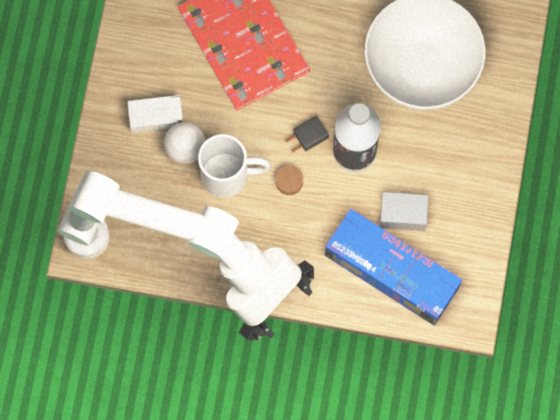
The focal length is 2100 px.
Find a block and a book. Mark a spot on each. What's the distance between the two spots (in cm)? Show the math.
Block: pixel (403, 211), depth ≈ 322.7 cm
Book: pixel (244, 46), depth ≈ 332.8 cm
Gap across the image ≈ 35.9 cm
Depth gap = 332.8 − 322.7 = 10.1 cm
Total distance = √(gap across the image² + depth gap²) = √(35.9² + 10.1²) = 37.3 cm
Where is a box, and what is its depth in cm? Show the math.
Position in the image: (155, 113)
Edge pixels: (130, 116), (181, 111)
Apparent span = √((181 − 130)² + (116 − 111)²) = 51 px
Physical span ≈ 8.1 cm
Distance from the camera = focal length × physical span / apparent span = 2100 × 8.1 / 51 = 333.5 cm
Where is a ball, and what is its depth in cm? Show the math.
Position in the image: (184, 143)
Edge pixels: (176, 161), (191, 123)
Apparent span = √((191 − 176)² + (161 − 123)²) = 41 px
Physical span ≈ 6.4 cm
Distance from the camera = focal length × physical span / apparent span = 2100 × 6.4 / 41 = 327.8 cm
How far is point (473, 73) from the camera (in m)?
3.285
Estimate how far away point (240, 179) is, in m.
3.218
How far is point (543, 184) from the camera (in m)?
4.055
